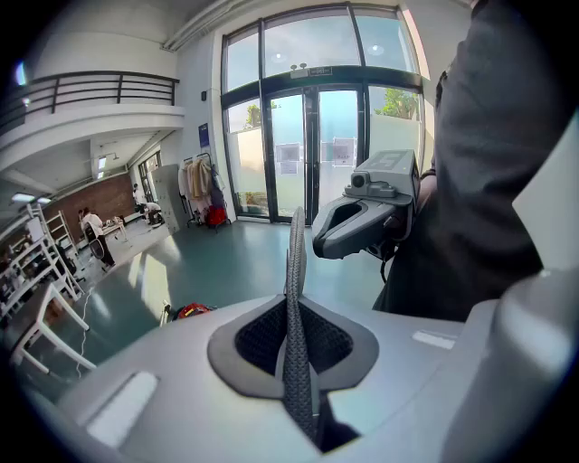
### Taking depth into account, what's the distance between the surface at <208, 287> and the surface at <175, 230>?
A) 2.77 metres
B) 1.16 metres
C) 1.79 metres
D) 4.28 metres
A

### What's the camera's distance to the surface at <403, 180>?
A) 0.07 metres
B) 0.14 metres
B

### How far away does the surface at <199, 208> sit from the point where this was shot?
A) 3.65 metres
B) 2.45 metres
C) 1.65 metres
B

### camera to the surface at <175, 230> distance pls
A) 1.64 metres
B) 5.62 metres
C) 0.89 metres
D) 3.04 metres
D

